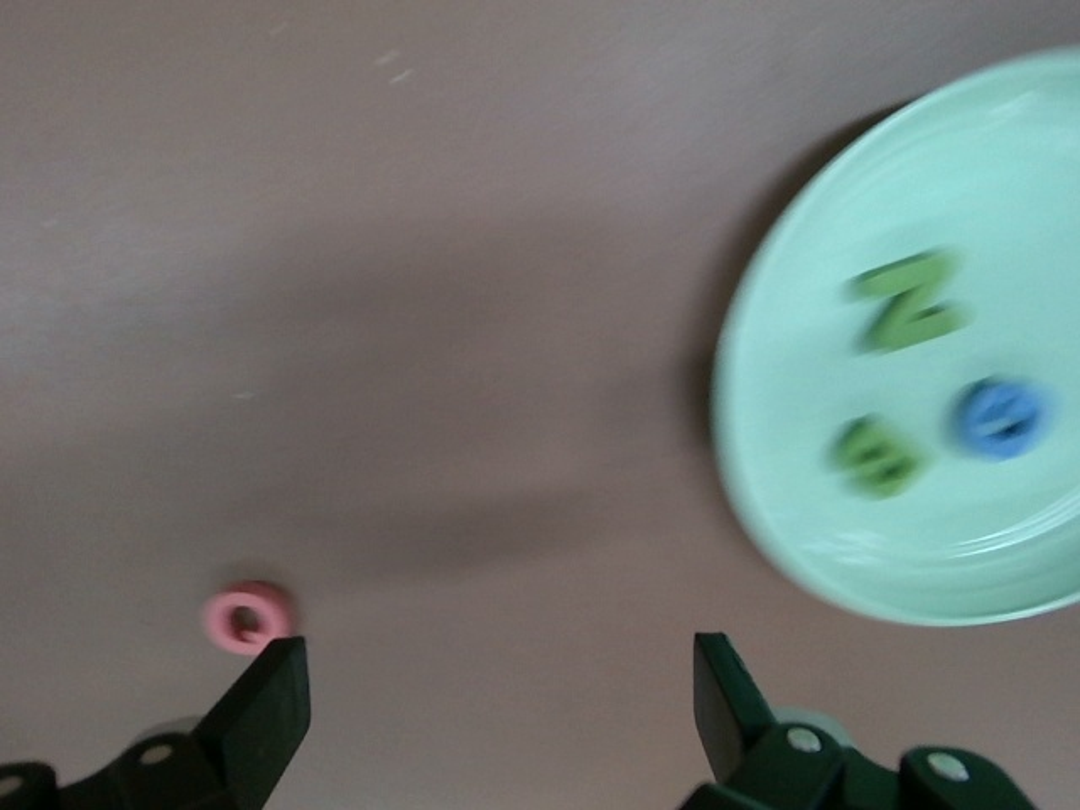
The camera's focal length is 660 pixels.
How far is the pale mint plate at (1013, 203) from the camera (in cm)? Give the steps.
Real size ≈ 18.4 cm
Opposite edges: (895, 113), (895, 621)
Size in pixels = 621 - 113 = 508 px
Distance from the camera = focal length · real size / size in pixels = 660 · 18.4 / 508 = 23.9 cm
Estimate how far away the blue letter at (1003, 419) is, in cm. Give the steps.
Real size ≈ 3.2 cm
Opposite edges: (959, 419), (1045, 419)
Size in pixels = 1045 - 959 = 86 px
Distance from the camera = focal length · real size / size in pixels = 660 · 3.2 / 86 = 24.6 cm
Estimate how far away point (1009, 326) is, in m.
0.24
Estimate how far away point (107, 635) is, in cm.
28.4
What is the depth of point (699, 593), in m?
0.28
